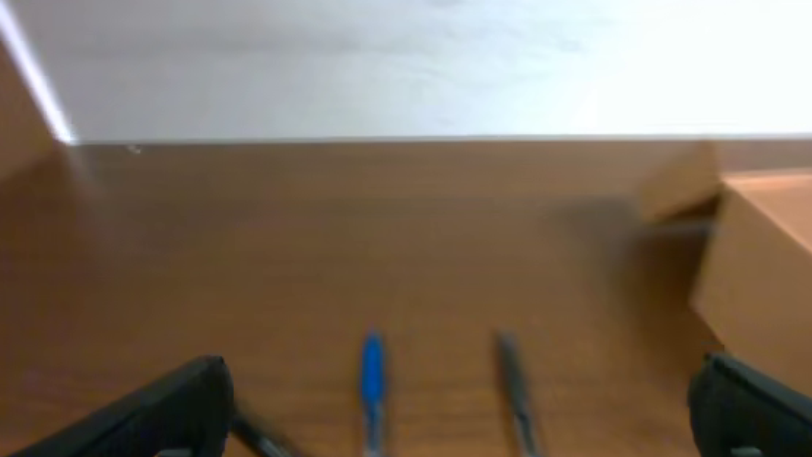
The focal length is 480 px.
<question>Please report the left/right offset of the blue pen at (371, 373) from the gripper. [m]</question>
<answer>0.06 meters left</answer>
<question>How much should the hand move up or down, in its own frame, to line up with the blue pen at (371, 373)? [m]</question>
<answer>0.14 meters down</answer>
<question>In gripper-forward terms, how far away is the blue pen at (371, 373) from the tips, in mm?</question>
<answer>146 millimeters</answer>
